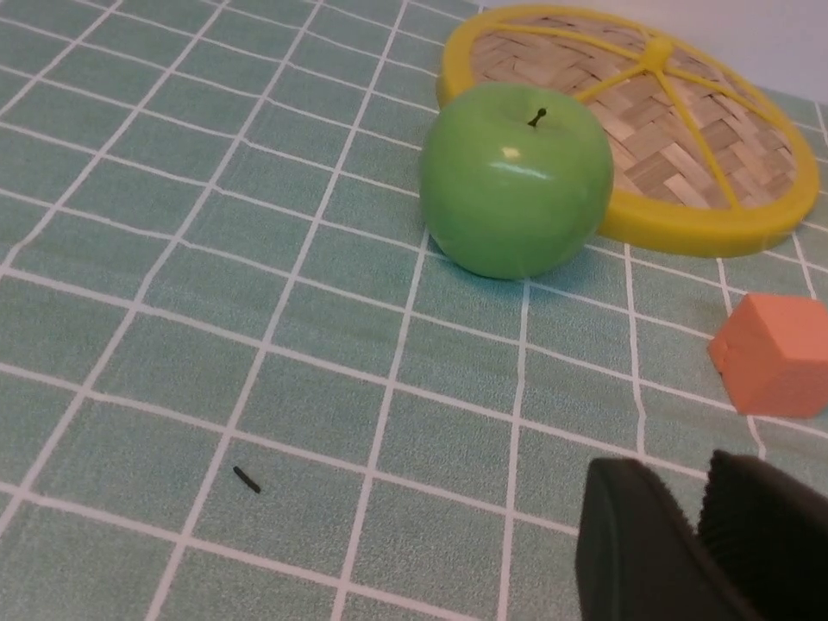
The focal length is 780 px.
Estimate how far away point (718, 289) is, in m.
0.368
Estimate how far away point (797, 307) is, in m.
0.312
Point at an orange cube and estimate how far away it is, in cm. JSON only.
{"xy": [784, 354], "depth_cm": 29.2}
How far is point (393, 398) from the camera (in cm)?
28.0
